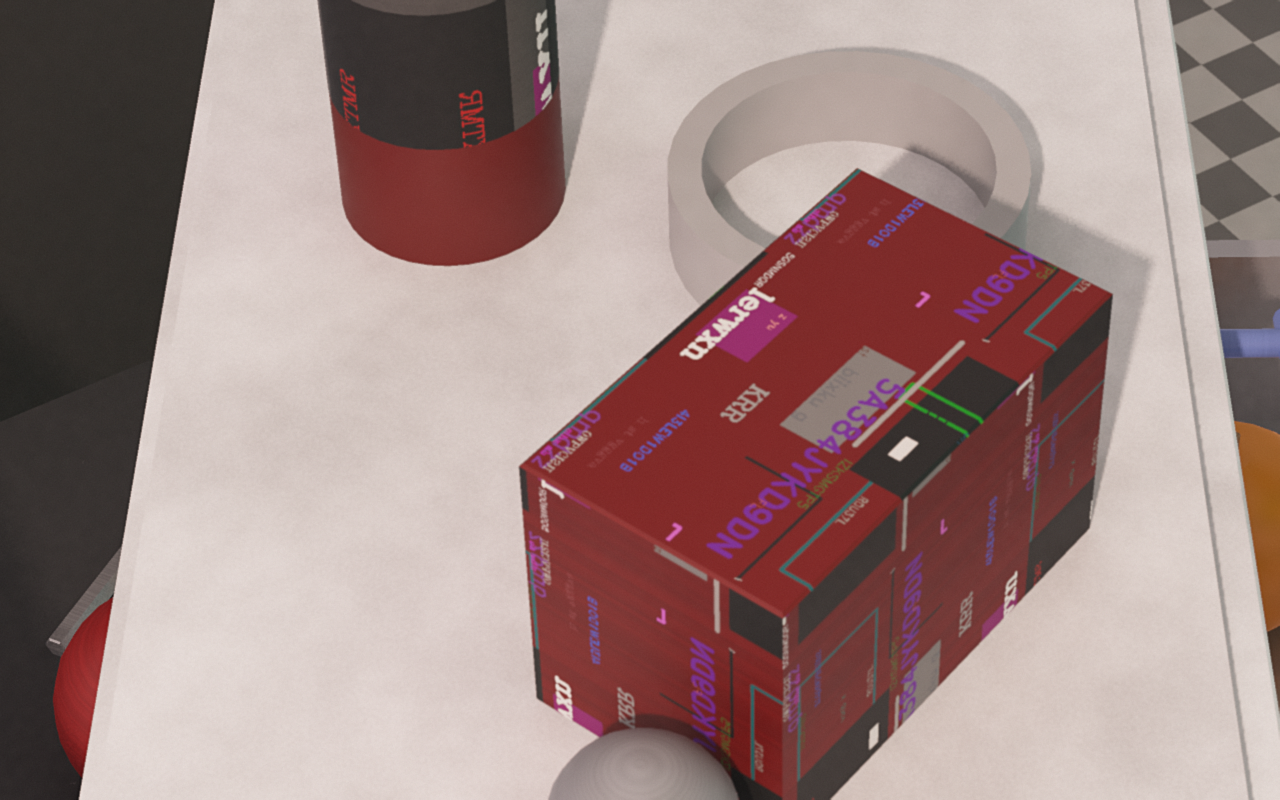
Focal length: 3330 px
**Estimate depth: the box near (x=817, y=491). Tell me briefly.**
Roughly 27.6 inches from the viewpoint.

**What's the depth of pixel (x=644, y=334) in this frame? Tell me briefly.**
Roughly 33.5 inches.

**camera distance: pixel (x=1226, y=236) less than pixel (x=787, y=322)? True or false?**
False.

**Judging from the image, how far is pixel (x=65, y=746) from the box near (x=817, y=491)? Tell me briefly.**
Roughly 19.4 inches in a straight line.

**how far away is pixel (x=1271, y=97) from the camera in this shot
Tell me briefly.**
About 110.2 inches.

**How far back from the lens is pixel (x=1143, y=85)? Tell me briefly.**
36.0 inches or so.

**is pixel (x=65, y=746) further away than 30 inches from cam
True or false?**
True.

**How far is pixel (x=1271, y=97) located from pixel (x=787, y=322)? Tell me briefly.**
About 83.9 inches, straight-line.

